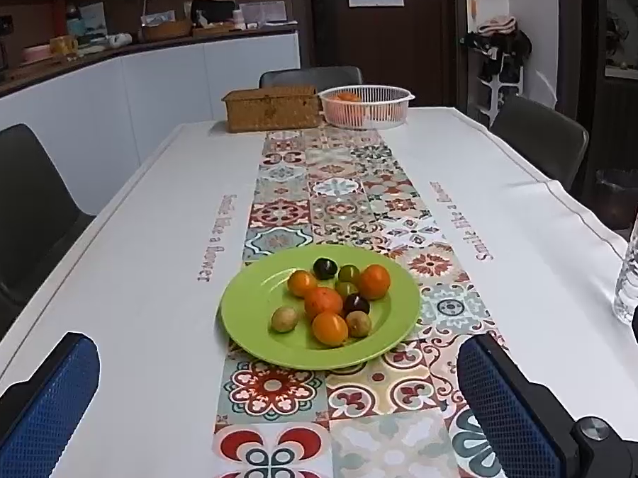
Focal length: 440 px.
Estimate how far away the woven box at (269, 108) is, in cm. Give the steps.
Actual size ~ 24.9 cm
Edges: (227, 111), (317, 105)
Size in the image = sqrt((317 - 227)**2 + (111 - 105)**2) = 90 px
Distance = focal length * actual size / size in the image = 440 * 24.9 / 90 = 121.7 cm
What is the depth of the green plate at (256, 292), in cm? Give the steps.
Actual size ~ 21.7 cm
Edges: (220, 306), (419, 306)
Size in the image = 419 - 220 = 199 px
Distance = focal length * actual size / size in the image = 440 * 21.7 / 199 = 48.0 cm
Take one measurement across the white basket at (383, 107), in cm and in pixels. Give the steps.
Actual size ~ 23.2 cm
Edges: (323, 108), (408, 105)
Size in the image = sqrt((408 - 323)**2 + (108 - 105)**2) = 85 px
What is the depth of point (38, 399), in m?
0.080
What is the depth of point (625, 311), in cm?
37.9
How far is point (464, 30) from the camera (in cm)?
217.7
